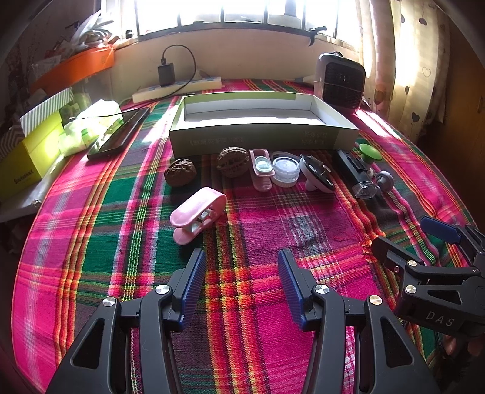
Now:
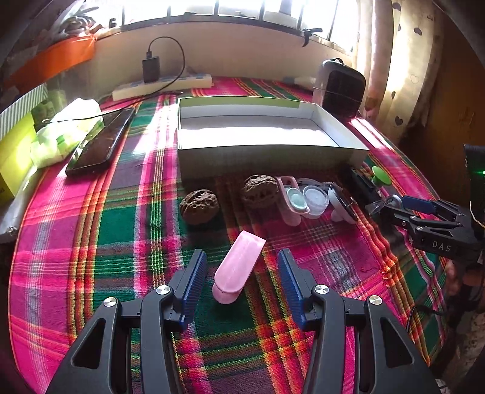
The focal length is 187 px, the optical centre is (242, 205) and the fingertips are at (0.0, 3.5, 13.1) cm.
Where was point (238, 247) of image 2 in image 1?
[197, 196]
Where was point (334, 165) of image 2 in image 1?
[321, 146]
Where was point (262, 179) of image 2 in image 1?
[232, 149]
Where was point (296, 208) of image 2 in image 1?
[260, 171]
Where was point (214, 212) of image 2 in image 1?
[190, 176]
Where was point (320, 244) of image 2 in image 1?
[288, 208]
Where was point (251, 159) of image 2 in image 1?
[230, 138]
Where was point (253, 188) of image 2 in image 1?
[223, 157]
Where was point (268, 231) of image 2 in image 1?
[236, 194]
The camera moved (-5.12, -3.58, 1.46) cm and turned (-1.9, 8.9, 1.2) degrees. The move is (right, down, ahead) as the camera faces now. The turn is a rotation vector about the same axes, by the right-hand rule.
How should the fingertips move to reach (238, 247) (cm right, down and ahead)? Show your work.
Match in image 1: (197, 196)
Lens distortion: small
With the camera's turn undone = (197, 196) rotated by (1.9, -8.9, -1.2) degrees = (164, 190)
Disparity in x = 164 - 238 = -74 px
Pixels from centre = 164 - 242 = -78 px
Depth = (focal length * move right - pixels from centre * move ahead) / disparity = (187 * (-5.12) - (-78) * 1.46) / (-74) = (-957.44 - (-113.88)) / (-74) = -843.56 / (-74) = 11.4 cm
Right of the camera = (x - centre x) * depth / focal length = (238 - 242) * 11.4 / 187 = -0.2 cm
Down from the camera = (y - centre y) * depth / focal length = (247 - 205) * 11.4 / 187 = 2.6 cm
Offset = (right, down, depth) - fingertips = (-0.2, 2.6, 11.4) - (0.0, 3.5, 13.1) = (-0.2, -0.9, -1.7) cm
If I closed now, would that point be between the fingertips? maybe
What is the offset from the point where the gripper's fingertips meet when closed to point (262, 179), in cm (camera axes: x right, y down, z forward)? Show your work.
Match in image 1: (232, 149)
Lens distortion: small
With the camera's turn undone = (232, 149) rotated by (1.9, -8.9, -1.2) degrees = (201, 141)
Disparity in x = 201 - 262 = -61 px
Pixels from centre = 201 - 242 = -41 px
Depth = (focal length * move right - pixels from centre * move ahead) / disparity = (187 * (-5.12) - (-41) * 1.46) / (-61) = (-957.44 - (-59.86)) / (-61) = -897.58 / (-61) = 14.7 cm
Right of the camera = (x - centre x) * depth / focal length = (262 - 242) * 14.7 / 187 = 1.6 cm
Down from the camera = (y - centre y) * depth / focal length = (179 - 205) * 14.7 / 187 = -2.0 cm
Offset = (right, down, depth) - fingertips = (1.6, -2.0, 14.7) - (0.0, 3.5, 13.1) = (1.6, -5.5, 1.6) cm
If I closed now, would that point be between the fingertips? no
